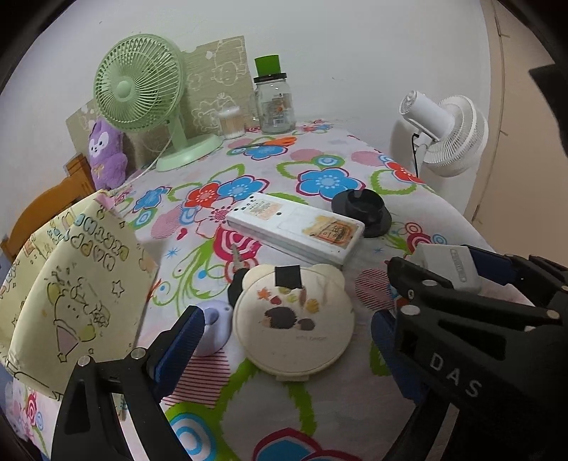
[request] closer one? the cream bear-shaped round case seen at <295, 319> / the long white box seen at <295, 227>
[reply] The cream bear-shaped round case
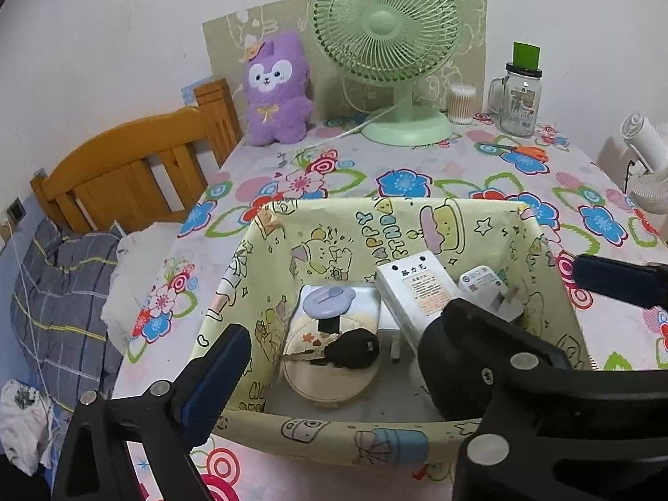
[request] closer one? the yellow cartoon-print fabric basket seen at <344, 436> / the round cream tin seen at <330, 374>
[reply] The yellow cartoon-print fabric basket
